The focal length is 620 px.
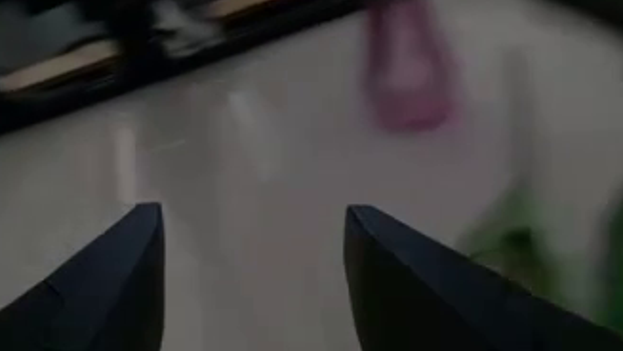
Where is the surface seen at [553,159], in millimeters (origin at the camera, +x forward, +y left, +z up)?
(408, -144, 11)

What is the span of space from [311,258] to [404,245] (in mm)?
288

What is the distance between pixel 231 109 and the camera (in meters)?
0.537

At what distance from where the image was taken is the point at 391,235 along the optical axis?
9.6cm

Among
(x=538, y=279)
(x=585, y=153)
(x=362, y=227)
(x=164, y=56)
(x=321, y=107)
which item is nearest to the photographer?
(x=362, y=227)

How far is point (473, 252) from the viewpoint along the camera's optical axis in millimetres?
349

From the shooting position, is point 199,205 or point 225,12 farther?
point 225,12

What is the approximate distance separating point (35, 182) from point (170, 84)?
0.166 m

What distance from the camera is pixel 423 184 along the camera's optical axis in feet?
1.349

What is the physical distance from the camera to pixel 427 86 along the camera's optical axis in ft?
1.524

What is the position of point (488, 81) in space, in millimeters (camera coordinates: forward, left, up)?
(491, -130, 72)

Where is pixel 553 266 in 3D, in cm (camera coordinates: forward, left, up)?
(33.5, -11.7, -4.4)

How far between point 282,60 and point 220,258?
0.854ft

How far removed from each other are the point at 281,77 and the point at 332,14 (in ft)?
0.403

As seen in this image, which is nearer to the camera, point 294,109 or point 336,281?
point 336,281

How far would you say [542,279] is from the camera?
0.323 m

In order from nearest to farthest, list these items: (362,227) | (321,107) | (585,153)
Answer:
(362,227), (585,153), (321,107)

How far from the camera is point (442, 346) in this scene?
7.8 cm

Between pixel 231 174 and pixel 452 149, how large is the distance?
0.510ft

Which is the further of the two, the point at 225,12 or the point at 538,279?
the point at 225,12

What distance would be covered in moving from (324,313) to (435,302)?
0.884ft

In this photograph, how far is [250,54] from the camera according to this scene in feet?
2.019

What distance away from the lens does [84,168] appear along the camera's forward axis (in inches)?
20.00
